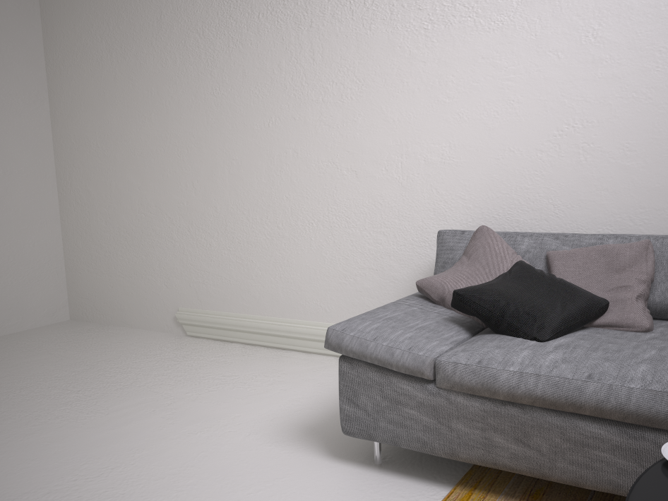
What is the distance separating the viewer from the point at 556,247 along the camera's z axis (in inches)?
99.0

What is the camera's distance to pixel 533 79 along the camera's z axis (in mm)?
2805

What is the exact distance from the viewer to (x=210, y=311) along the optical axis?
4.11m

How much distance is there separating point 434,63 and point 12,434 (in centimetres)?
254

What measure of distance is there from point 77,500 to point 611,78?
2613 millimetres

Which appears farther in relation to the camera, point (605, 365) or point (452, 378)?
point (452, 378)

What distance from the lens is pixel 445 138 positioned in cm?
307

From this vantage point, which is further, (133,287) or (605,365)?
(133,287)

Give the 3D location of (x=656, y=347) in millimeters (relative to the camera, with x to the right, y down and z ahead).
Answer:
(992, 298, 1889)

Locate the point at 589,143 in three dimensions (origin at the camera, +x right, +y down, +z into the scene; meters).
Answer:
(1.12, -0.47, 2.71)

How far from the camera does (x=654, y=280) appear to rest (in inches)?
89.7

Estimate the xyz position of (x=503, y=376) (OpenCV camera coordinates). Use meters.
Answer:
(0.50, 0.38, 1.84)

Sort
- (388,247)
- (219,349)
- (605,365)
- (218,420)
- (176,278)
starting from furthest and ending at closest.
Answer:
1. (176,278)
2. (219,349)
3. (388,247)
4. (218,420)
5. (605,365)

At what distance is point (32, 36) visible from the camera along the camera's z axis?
4664 mm

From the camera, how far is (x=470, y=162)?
302cm

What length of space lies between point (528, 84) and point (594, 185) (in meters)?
0.55

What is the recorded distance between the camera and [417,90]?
313cm

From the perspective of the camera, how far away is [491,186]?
297 cm

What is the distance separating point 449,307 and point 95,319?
3259 millimetres

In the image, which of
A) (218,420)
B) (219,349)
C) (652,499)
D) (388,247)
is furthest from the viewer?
(219,349)

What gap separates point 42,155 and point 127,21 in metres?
1.26

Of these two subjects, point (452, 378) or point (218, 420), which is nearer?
point (452, 378)

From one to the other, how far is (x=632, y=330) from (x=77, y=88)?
4058 mm
